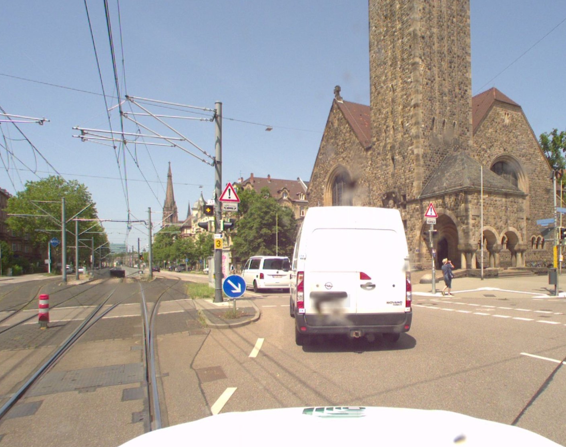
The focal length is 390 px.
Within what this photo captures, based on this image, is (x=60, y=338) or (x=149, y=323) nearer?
(x=60, y=338)

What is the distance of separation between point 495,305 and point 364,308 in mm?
9391

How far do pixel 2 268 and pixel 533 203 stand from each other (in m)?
86.7

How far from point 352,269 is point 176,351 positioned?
10.8ft

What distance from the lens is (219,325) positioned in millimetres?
9129

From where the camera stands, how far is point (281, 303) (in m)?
14.1

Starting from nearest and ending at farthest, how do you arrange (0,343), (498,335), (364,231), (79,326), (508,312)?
(364,231), (498,335), (0,343), (79,326), (508,312)

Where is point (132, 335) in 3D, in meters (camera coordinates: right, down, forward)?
(-3.11, 2.37, 8.48)

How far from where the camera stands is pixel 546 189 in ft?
139

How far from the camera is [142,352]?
22.3ft

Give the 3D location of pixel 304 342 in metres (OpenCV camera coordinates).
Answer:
(0.38, 1.92, 6.19)

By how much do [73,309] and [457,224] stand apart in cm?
2557

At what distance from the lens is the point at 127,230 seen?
45.9 metres

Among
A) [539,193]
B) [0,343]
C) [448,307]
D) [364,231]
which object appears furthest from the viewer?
[539,193]

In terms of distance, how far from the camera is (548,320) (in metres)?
9.11

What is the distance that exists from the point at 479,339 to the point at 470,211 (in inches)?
932

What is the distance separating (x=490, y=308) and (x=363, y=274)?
8542 mm

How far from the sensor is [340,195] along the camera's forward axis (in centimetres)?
4703

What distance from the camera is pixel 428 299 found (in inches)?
639

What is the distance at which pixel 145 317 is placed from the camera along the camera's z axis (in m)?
11.4

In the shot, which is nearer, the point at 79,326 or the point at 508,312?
the point at 79,326

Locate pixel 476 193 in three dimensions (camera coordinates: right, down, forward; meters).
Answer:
(14.80, -2.30, 28.18)
